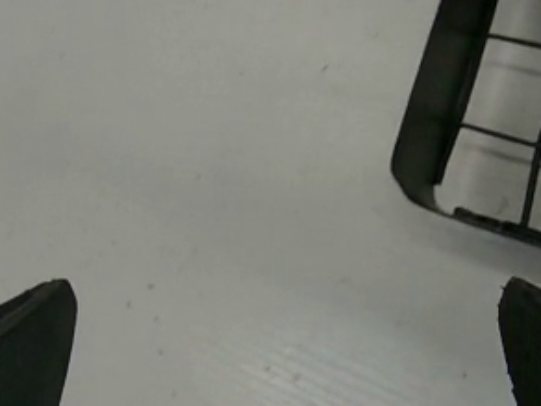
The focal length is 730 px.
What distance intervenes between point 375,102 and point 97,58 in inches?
6.45

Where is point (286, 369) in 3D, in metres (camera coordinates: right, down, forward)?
(0.007, 0.073, 0.318)

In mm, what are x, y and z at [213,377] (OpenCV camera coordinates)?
(-26, 80, 334)

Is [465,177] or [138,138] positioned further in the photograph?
[138,138]

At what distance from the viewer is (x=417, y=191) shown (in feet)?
0.855

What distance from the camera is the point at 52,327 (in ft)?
0.455

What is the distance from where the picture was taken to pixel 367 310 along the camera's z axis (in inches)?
11.99

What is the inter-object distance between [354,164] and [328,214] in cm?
2.5

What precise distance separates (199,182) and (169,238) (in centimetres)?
3.1

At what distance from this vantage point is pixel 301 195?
1.071ft

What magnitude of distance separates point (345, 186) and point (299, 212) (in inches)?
0.96

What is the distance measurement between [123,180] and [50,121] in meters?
0.064

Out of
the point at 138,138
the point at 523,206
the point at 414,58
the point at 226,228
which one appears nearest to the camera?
the point at 523,206

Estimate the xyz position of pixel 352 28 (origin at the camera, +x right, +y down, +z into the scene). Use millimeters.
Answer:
(37, -78, 326)

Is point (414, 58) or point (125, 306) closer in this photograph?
point (414, 58)

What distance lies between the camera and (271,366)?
12.67 inches

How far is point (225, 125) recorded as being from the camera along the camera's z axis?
0.351 meters

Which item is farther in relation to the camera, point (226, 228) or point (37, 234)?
point (37, 234)

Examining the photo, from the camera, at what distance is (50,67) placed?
0.411 metres

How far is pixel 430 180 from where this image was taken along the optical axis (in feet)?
0.905

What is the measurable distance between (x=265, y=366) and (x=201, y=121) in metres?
0.121

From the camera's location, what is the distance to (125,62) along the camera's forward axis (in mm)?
386

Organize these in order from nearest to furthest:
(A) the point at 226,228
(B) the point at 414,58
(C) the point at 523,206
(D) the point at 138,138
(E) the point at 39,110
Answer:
(C) the point at 523,206 → (B) the point at 414,58 → (A) the point at 226,228 → (D) the point at 138,138 → (E) the point at 39,110
